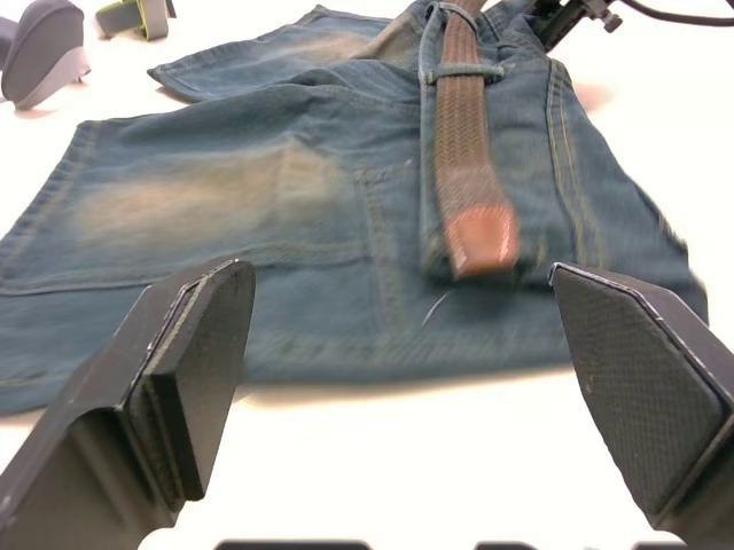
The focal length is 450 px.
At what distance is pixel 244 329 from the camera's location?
3.95 inches

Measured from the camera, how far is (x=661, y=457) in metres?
0.069

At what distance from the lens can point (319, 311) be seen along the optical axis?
0.217m

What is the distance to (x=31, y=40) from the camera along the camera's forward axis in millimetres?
343

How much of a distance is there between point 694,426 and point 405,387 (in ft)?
0.442

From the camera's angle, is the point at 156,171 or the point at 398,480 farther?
the point at 156,171

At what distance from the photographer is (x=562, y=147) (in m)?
0.268

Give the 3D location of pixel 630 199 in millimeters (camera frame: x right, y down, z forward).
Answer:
(143, -40, 241)

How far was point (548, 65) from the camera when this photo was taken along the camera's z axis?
307mm

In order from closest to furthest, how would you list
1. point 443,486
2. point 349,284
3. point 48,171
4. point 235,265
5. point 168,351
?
1. point 168,351
2. point 235,265
3. point 443,486
4. point 349,284
5. point 48,171

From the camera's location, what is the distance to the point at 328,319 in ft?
0.699

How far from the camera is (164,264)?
0.801 feet

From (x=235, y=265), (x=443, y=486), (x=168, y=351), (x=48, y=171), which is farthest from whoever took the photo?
(x=48, y=171)

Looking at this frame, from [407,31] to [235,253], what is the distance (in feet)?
0.804

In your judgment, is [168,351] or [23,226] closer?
[168,351]

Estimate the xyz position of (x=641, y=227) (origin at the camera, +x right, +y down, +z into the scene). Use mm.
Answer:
(141, -23, 228)

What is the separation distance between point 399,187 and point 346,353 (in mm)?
115

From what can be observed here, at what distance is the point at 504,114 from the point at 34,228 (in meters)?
0.300

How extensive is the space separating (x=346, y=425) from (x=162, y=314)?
0.414 ft

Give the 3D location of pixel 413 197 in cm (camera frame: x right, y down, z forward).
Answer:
(2.7, -4.3, 25.9)

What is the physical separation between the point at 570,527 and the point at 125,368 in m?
0.149

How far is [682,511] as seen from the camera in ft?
0.220

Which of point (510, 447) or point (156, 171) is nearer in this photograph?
point (510, 447)
